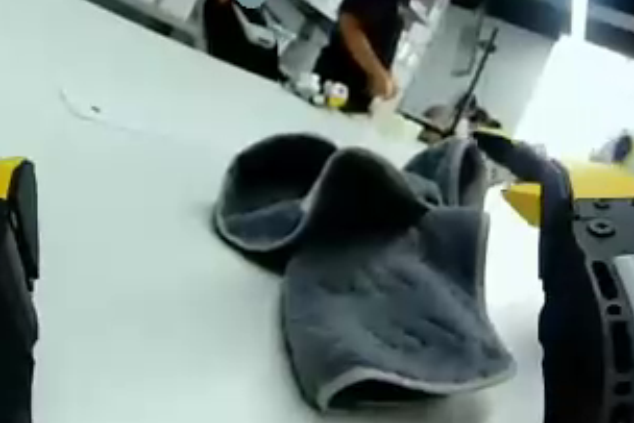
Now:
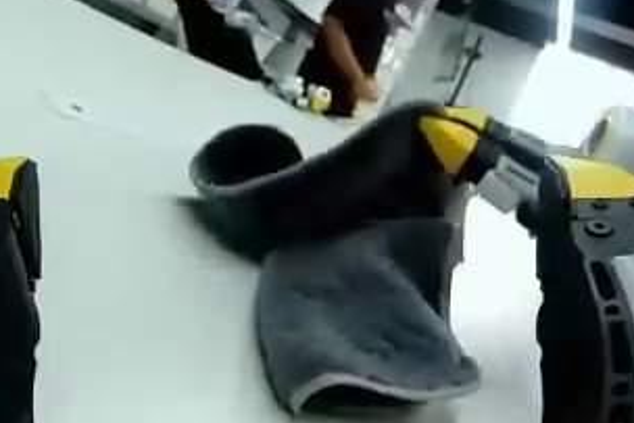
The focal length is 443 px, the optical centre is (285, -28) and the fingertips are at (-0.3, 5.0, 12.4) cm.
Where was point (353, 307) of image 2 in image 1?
[380, 303]
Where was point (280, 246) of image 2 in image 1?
[305, 245]
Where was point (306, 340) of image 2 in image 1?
[333, 337]
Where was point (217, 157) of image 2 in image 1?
[247, 162]
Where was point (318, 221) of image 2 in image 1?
[343, 220]
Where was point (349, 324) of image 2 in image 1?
[376, 320]
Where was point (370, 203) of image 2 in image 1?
[395, 202]
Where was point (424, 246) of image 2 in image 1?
[454, 244]
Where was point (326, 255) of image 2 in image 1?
[352, 252]
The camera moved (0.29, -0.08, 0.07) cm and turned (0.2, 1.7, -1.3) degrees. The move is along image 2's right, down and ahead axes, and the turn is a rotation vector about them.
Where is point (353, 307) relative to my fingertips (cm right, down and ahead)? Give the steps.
Match in image 1: (380, 303)
Lens distortion: too large to triangulate
Estimated depth ≈ 20.0 cm
Right of the camera ≈ 4.0 cm
Down from the camera ≈ 19.4 cm
Offset = (right, down, depth) - fingertips = (4.0, 19.4, 20.0) - (-0.3, 5.0, 12.4) = (4.3, 14.4, 7.6) cm
If I closed now, would that point be between the fingertips? no
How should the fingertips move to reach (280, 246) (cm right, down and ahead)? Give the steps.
Match in image 1: (305, 245)
Lens distortion: too large to triangulate
Estimated depth ≈ 27.6 cm
Right of the camera ≈ -0.3 cm
Down from the camera ≈ 19.8 cm
Offset = (right, down, depth) - fingertips = (-0.3, 19.8, 27.6) - (-0.3, 5.0, 12.4) = (0.0, 14.8, 15.2) cm
If I closed now, would that point be between the fingertips? no
